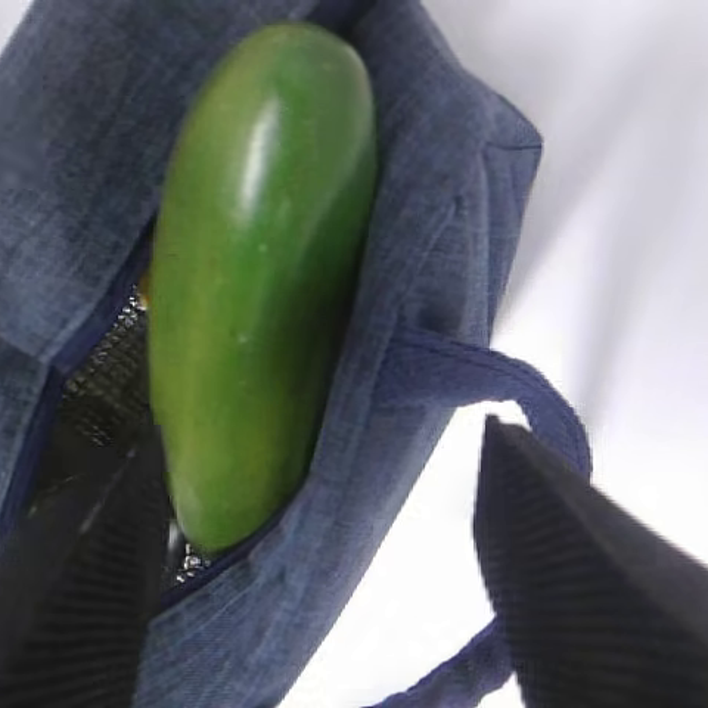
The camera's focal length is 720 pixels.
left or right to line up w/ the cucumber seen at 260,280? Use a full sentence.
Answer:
Aligning the TCP with the cucumber seen at 260,280 requires a shift to the left.
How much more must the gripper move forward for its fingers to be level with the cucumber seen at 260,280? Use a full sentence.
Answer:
The forward distance from the fingertips along the tool axis to the cucumber seen at 260,280 is 3.2 centimetres.
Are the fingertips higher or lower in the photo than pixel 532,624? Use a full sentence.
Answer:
In the photo, the fingertips appear higher than pixel 532,624.
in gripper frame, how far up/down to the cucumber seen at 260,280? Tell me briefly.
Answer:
Move 2.4 centimetres up.
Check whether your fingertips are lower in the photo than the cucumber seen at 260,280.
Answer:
Yes.
